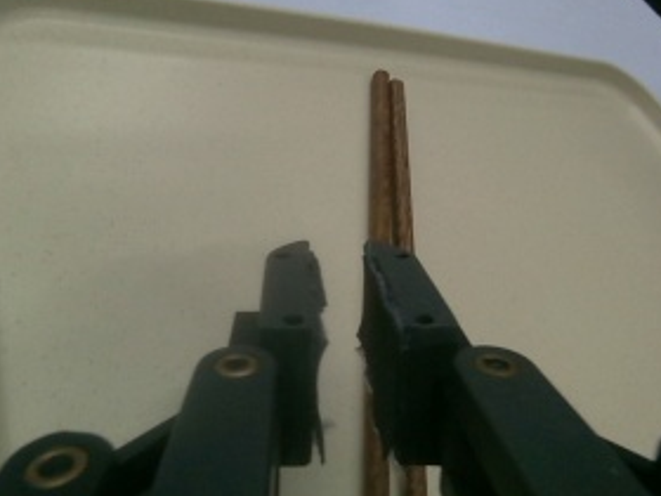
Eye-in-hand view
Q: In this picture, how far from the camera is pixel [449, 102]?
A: I'd estimate 24.9 centimeters.
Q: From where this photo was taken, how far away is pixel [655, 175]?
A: Pixel [655, 175] sits about 30.6 centimeters away.
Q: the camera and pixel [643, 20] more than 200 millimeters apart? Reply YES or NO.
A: YES
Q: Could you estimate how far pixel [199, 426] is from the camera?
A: 6.0 centimeters from the camera.
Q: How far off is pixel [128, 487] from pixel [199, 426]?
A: It comes to 1.2 centimeters.
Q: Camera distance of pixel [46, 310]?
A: Roughly 11.6 centimeters.
